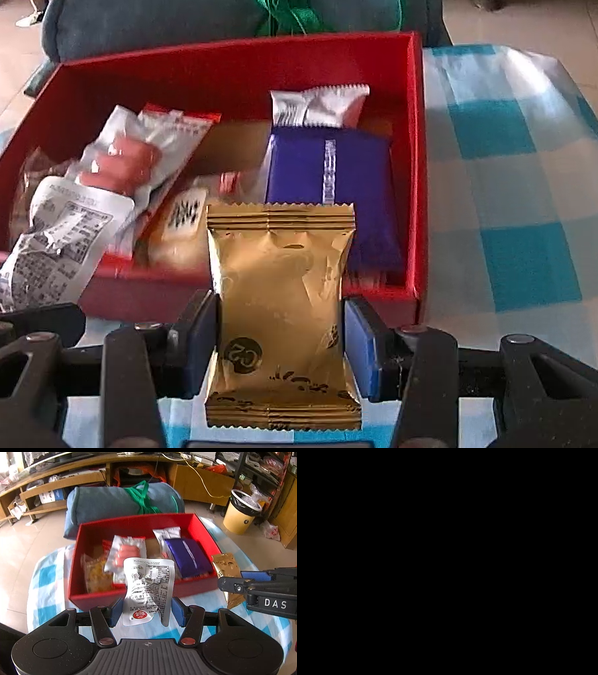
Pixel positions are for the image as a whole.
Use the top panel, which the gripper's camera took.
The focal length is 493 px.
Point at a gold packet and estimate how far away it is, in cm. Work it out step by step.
Pixel: (280, 312)
Endpoints: (283, 429), (284, 204)
Apparent span = √((284 - 283)² + (429 - 204)²) = 225 px
Physical span ≈ 6.6 cm
Distance from the camera = focal length · physical span / apparent span = 493 · 6.6 / 225 = 14.5 cm
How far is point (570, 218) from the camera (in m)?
0.271
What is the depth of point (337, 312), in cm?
13.4
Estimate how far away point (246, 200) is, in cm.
28.6
